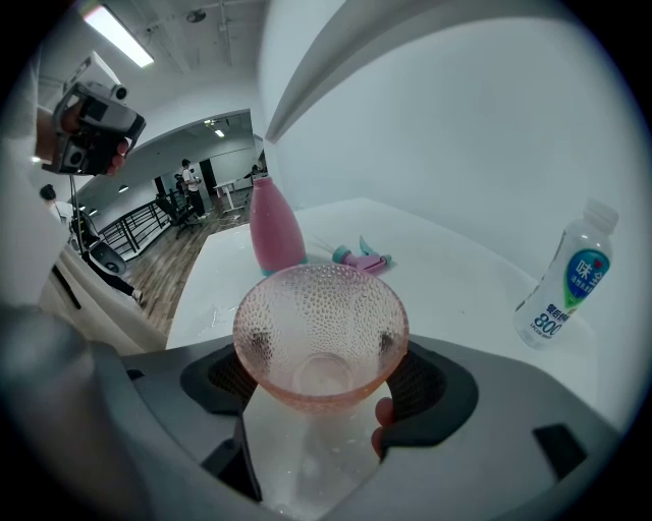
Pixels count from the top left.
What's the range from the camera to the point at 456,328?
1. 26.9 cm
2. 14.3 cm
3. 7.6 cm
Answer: 2
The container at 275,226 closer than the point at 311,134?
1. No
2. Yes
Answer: 2
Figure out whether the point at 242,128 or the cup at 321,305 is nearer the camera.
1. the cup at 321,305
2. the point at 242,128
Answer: 1
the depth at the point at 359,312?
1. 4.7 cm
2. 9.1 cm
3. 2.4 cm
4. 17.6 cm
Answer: 2
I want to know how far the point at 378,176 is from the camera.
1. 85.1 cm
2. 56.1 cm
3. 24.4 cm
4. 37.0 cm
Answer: 2
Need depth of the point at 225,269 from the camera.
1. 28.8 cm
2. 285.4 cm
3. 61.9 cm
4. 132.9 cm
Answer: 1
